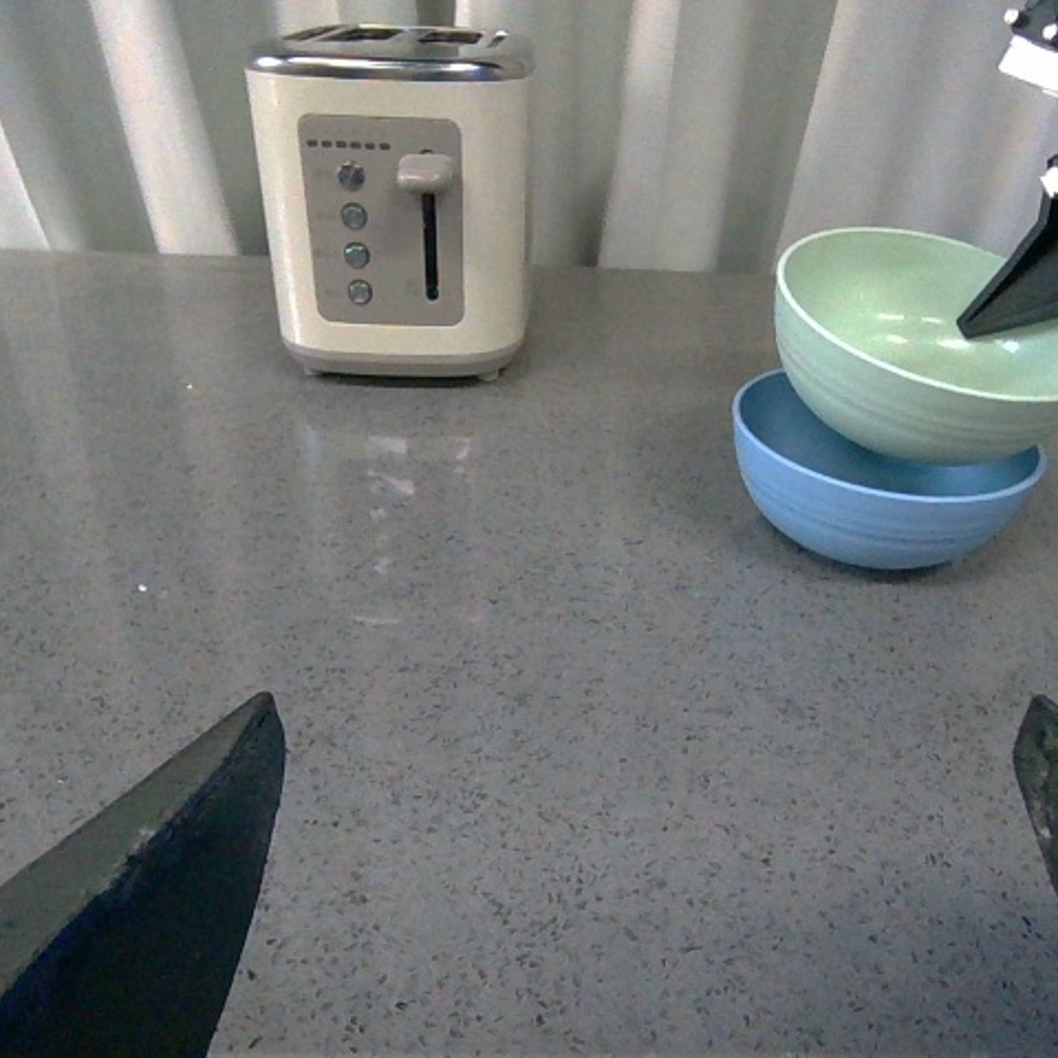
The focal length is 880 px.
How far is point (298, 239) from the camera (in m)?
0.483
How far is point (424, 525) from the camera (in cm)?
41.0
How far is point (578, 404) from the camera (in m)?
0.527
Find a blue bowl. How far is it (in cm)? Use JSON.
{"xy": [865, 508], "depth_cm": 34.3}
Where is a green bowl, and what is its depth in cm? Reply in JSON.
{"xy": [871, 298], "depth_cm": 42.7}
